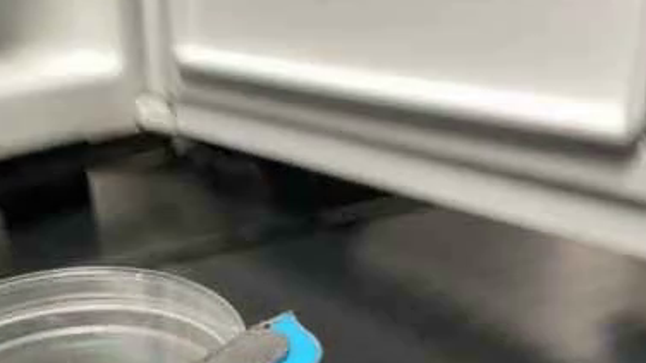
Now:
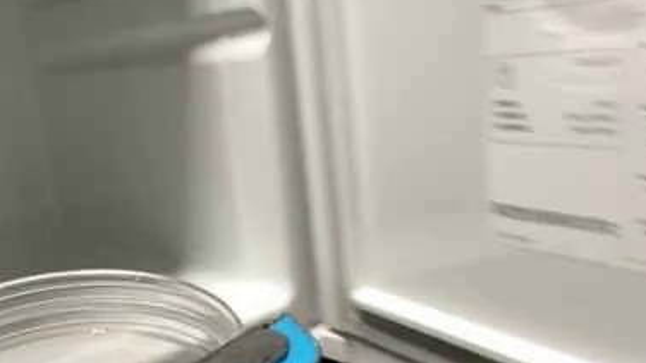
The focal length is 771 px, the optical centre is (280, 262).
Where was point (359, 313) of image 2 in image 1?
[183, 74]
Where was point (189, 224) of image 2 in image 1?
[24, 1]
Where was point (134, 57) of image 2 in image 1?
out of view
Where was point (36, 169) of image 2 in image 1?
out of view
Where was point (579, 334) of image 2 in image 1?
[350, 49]
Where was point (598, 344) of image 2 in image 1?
[362, 54]
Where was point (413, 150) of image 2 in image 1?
out of view
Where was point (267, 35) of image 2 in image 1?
out of view
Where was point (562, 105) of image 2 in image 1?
out of view
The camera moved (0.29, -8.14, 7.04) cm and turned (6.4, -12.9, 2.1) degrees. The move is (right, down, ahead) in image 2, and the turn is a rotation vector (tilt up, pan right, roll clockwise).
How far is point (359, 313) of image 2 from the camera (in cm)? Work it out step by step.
In image 1: (183, 74)
Lens distortion: small
Corrected for the turn = (183, 74) rotated by (-6.4, 12.9, -2.1) degrees = (353, 164)
Parallax in y = 164 − 313 = -149 px
Pixels from centre = 164 − 262 = -98 px
Depth = (focal length × move down − pixels from centre × move ahead) ÷ parallax = (771 × (-8.14) − (-98) × 7.04) ÷ (-149) = (-6275.94 − (-689.92)) ÷ (-149) = -5586.02 ÷ (-149) = 37.5 cm
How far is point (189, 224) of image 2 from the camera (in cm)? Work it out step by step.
In image 1: (24, 1)
Lens distortion: small
Corrected for the turn = (24, 1) rotated by (-6.4, 12.9, -2.1) degrees = (204, 110)
Parallax in y = 110 − 224 = -114 px
Pixels from centre = 110 − 262 = -152 px
Depth = (focal length × move down − pixels from centre × move ahead) ÷ parallax = (771 × (-8.14) − (-152) × 7.04) ÷ (-114) = (-6275.94 − (-1070.08)) ÷ (-114) = -5205.86 ÷ (-114) = 45.7 cm
